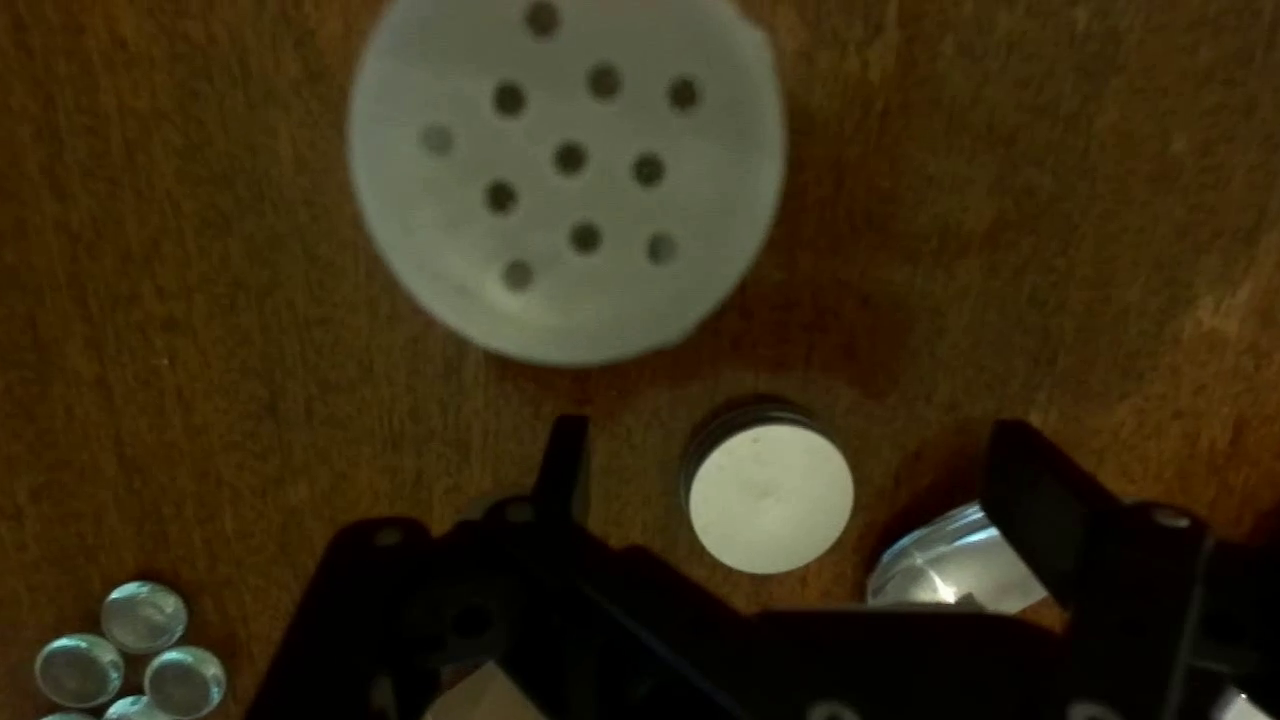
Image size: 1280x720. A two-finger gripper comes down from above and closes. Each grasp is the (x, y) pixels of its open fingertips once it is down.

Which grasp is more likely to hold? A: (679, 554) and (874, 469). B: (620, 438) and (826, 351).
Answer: A

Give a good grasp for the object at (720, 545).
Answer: [[654, 535], [877, 434]]

